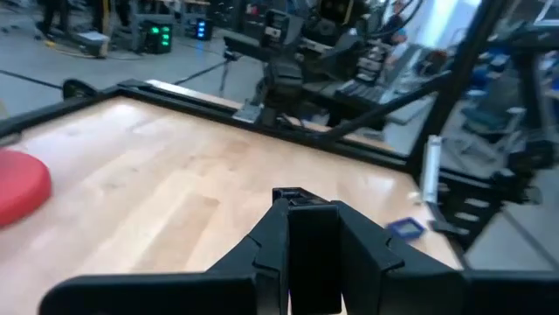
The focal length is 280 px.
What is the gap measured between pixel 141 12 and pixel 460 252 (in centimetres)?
521.4

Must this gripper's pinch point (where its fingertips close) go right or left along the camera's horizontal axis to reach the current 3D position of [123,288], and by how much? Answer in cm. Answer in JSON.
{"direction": "left", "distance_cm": 3.0}

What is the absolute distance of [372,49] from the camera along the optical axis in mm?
375

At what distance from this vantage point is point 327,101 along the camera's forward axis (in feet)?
2.927

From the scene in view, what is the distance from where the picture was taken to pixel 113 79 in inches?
123.47

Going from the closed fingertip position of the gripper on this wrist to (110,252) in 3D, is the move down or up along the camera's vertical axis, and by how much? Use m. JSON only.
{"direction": "down", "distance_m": 0.080}

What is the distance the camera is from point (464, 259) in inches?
17.04

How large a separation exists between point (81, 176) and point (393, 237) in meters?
0.448

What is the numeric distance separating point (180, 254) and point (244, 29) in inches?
38.89

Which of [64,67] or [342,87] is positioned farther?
[64,67]

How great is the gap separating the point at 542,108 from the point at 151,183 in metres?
0.802

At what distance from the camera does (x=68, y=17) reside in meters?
3.747

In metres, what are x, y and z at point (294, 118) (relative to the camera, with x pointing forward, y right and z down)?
(0.724, 0.033, -0.107)

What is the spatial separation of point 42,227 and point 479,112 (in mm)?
4455

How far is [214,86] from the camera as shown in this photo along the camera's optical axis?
3.689 metres

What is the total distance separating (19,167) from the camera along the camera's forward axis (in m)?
0.342

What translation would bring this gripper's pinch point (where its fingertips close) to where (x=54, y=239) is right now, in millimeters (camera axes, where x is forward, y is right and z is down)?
(189, -253, 65)

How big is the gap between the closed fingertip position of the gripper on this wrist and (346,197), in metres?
0.419

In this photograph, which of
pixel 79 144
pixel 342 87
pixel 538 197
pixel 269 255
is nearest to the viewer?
pixel 269 255

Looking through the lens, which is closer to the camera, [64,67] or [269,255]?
[269,255]

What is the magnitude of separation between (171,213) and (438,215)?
47.3 centimetres

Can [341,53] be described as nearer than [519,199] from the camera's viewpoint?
Yes

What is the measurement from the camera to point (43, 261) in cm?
27.5

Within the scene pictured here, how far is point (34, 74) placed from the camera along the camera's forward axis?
2.749m

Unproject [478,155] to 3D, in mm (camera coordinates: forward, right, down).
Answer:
(3672, 2574, -67)

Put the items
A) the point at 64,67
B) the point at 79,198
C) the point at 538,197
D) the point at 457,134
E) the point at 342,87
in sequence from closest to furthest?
the point at 79,198 → the point at 538,197 → the point at 342,87 → the point at 64,67 → the point at 457,134

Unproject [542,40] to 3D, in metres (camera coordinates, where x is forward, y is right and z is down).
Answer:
(0.583, 0.543, -0.249)
